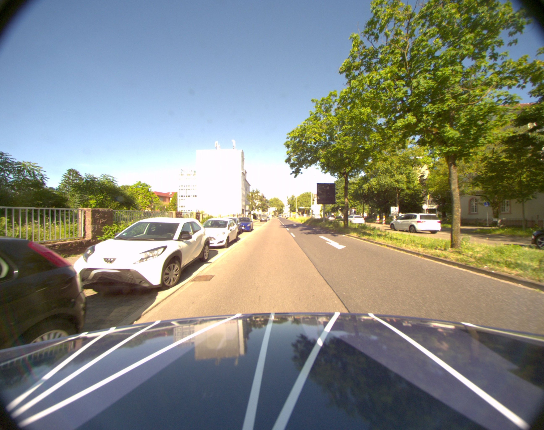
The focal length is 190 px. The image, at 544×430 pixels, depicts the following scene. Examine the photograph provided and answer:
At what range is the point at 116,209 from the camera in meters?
22.0

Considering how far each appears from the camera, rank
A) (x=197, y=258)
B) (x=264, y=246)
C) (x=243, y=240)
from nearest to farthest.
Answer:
(x=197, y=258), (x=264, y=246), (x=243, y=240)

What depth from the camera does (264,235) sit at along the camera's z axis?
15.9 metres

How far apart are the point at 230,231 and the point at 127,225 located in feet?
16.7

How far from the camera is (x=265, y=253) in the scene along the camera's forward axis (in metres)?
8.61

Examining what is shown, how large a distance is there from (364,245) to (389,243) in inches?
41.2

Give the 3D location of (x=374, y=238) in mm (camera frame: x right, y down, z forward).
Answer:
(5175, 1078, 9728)

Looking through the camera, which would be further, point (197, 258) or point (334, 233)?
point (334, 233)

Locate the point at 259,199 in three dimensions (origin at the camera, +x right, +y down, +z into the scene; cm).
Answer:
(-479, -614, 6704)

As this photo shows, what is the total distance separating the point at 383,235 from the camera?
12.1 meters

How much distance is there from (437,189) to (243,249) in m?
26.4

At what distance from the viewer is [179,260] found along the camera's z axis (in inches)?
185

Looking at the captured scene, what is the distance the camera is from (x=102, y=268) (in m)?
3.49

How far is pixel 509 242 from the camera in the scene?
10.9m

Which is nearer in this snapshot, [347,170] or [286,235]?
[286,235]

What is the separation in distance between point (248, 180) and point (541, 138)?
242 feet

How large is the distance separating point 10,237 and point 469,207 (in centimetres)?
4258

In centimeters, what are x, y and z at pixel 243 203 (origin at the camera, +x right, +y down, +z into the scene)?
(-962, -438, 6254)

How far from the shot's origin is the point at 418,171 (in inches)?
1227

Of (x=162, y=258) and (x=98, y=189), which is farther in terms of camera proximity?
(x=98, y=189)

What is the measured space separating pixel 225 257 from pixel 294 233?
957 cm

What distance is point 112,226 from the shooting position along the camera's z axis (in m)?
8.72

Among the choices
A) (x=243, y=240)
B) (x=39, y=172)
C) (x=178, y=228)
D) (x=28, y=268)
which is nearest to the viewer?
(x=28, y=268)
